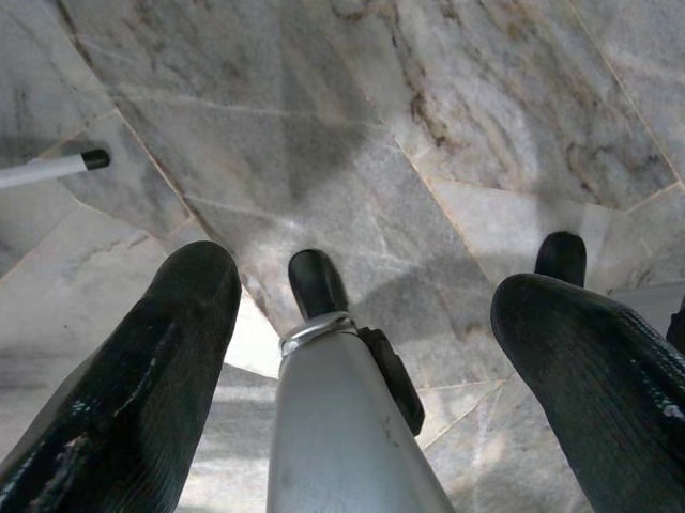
[request] What is the distance between the camera and the surface at (655, 28)?
[A] 932 mm
[B] 619 mm
[reply] [B]
[request] So how far away from us is the surface at (619, 259) in this picture?
[A] 654 mm
[B] 440 mm
[reply] [A]
[request] Is the surface at (322, 440) nearer to the point the photo was taken from than the surface at (391, 243)?
[A] No
[B] Yes
[reply] [B]
[request] depth from camera for the surface at (321, 68)
[A] 1233 mm
[B] 617 mm
[C] 1744 mm
[D] 872 mm
[reply] [B]
[request] does the surface at (130, 114) exceed 300 mm in distance from the camera
[A] No
[B] Yes
[reply] [B]
